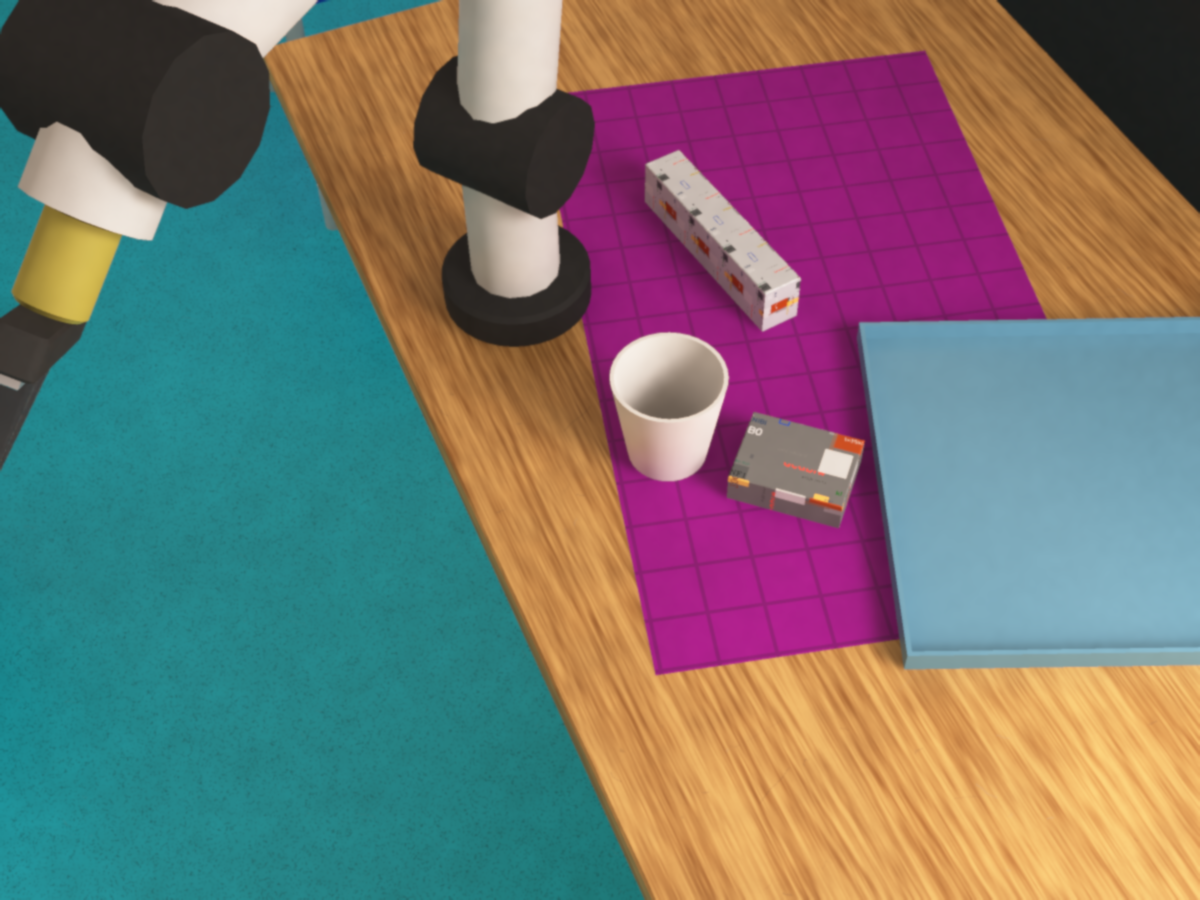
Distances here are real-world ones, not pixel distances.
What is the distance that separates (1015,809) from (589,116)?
0.583 m

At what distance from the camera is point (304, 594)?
2.156m

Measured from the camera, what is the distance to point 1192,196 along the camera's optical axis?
1587 millimetres

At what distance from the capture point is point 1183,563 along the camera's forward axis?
3.788 feet

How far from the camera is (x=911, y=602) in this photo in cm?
113.8

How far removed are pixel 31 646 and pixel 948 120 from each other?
1.381 m

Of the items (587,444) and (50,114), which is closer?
(50,114)

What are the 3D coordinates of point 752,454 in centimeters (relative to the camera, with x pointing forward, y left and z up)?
(119.3, -11.5, -0.3)

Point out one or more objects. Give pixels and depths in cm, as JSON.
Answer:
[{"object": "cup", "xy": [668, 392], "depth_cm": 122.7}]

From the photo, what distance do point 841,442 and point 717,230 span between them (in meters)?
0.229

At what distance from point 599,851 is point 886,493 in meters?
0.894

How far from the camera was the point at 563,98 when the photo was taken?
1159mm

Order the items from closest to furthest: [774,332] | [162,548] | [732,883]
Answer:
[732,883]
[774,332]
[162,548]

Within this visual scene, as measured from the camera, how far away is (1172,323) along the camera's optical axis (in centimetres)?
128.4

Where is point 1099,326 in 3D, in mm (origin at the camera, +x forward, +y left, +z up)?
(1286, -405, 100)

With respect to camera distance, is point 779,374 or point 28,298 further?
point 779,374

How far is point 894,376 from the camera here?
127.0 centimetres

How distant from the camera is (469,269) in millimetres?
1309
